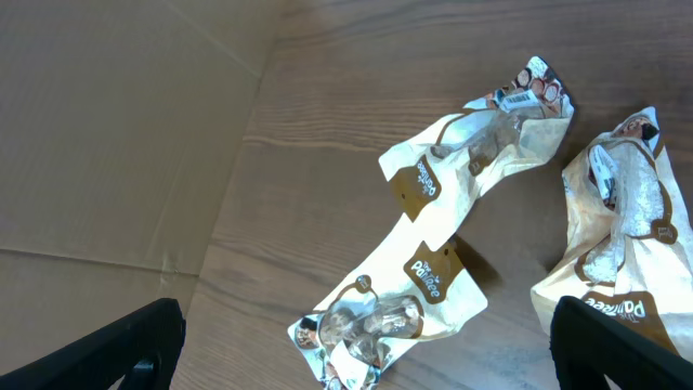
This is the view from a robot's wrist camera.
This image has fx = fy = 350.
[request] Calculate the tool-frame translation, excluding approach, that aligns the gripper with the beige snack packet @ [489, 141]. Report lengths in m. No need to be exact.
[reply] 0.15 metres right, then 0.04 metres down.
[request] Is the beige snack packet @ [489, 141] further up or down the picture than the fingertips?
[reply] Up.
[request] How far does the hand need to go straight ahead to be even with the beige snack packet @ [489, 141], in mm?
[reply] 301 millimetres.
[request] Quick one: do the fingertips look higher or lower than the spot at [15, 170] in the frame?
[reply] Lower.
